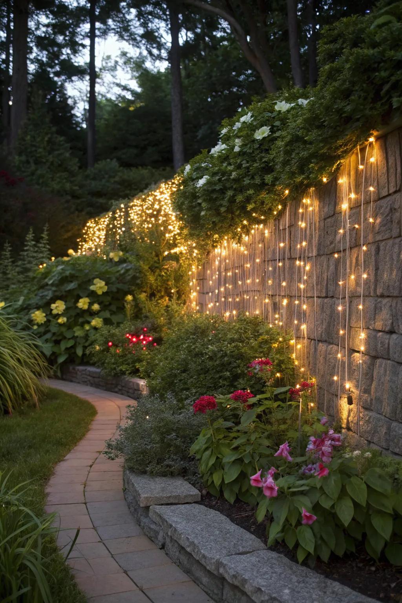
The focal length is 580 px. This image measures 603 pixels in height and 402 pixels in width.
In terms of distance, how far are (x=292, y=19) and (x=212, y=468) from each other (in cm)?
1106

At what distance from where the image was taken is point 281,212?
4570mm

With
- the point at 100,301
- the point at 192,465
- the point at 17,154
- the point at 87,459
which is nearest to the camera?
the point at 192,465

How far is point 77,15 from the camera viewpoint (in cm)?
2136

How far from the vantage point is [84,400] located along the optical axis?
20.3ft

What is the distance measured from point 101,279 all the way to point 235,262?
314 cm

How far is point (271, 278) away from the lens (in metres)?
4.76

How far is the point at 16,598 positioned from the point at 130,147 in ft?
73.9

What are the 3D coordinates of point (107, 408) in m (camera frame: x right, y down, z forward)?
(-0.94, 1.08, 5.84)

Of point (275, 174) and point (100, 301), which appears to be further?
point (100, 301)

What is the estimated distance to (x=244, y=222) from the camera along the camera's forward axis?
514cm

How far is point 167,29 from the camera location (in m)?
19.8

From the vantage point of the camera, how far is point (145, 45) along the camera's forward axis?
2072cm

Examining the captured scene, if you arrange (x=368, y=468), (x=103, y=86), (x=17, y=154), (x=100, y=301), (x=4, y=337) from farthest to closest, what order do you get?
1. (x=103, y=86)
2. (x=17, y=154)
3. (x=100, y=301)
4. (x=4, y=337)
5. (x=368, y=468)

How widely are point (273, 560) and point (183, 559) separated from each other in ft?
1.59

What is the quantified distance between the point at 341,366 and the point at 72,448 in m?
2.15

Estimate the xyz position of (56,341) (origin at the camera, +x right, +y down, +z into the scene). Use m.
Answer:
(-2.00, 0.56, 8.02)

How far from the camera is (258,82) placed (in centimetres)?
1722

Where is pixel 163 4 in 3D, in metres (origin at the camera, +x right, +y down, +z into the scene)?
(-1.15, -9.11, 17.75)

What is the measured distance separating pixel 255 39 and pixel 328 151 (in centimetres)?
1073

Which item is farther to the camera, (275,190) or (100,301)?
(100,301)

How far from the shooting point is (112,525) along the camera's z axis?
303 cm

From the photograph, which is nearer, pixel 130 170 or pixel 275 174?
pixel 275 174
